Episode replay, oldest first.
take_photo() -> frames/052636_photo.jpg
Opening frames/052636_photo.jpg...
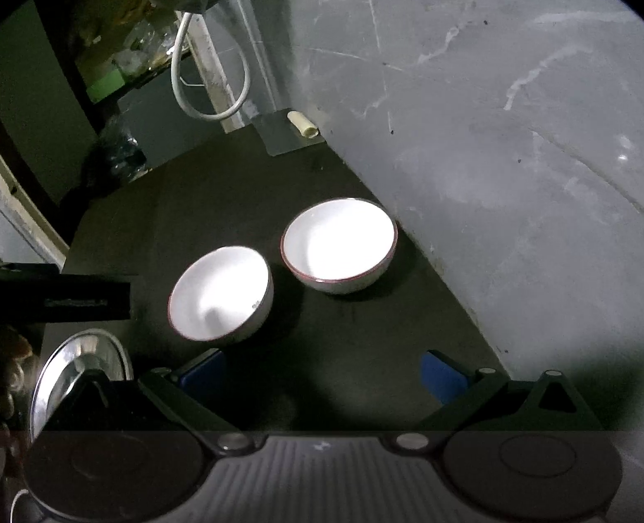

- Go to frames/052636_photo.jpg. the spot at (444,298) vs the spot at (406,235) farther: The spot at (406,235).
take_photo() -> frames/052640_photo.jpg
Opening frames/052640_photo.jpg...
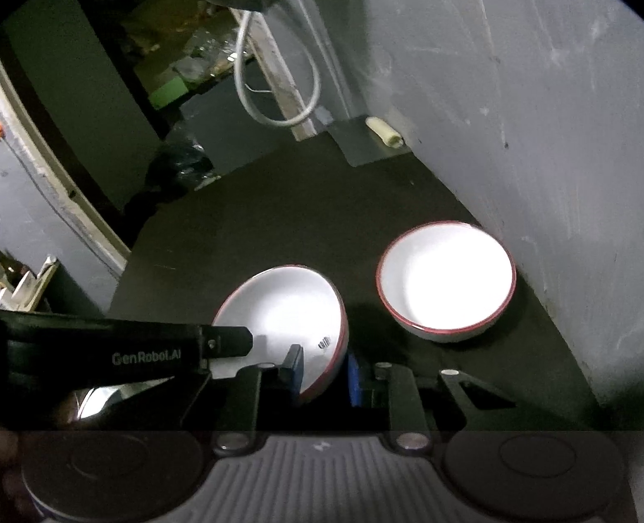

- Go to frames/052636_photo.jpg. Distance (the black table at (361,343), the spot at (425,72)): 7.0 inches.
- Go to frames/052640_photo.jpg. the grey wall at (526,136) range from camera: 5.2 inches.
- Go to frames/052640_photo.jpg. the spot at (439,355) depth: 7.0 inches.
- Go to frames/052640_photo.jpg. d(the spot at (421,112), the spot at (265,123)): 16.9 inches.
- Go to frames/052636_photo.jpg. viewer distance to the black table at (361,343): 8.2 inches.
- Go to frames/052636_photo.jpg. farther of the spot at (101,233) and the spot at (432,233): The spot at (101,233).
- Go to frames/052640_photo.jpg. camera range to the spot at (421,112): 10.7 inches.
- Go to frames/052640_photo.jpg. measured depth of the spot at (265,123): 24.0 inches.
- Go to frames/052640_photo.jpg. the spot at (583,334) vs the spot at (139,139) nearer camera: The spot at (583,334).
